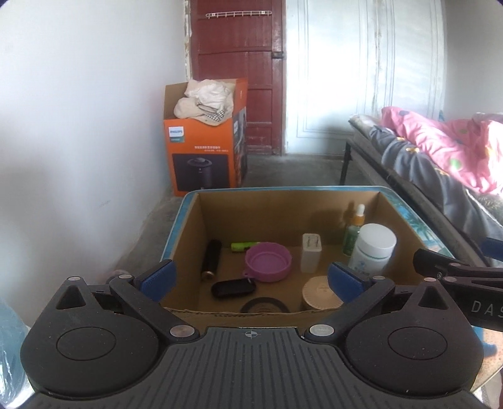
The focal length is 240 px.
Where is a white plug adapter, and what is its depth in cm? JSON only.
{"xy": [311, 252], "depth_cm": 33.5}
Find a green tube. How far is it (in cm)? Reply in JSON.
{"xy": [243, 246], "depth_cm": 39.7}
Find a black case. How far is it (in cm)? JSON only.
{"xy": [233, 288], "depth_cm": 32.4}
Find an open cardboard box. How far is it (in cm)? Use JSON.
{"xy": [276, 204], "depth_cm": 37.0}
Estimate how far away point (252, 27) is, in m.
1.491
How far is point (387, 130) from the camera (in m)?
0.904
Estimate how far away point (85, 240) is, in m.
0.742
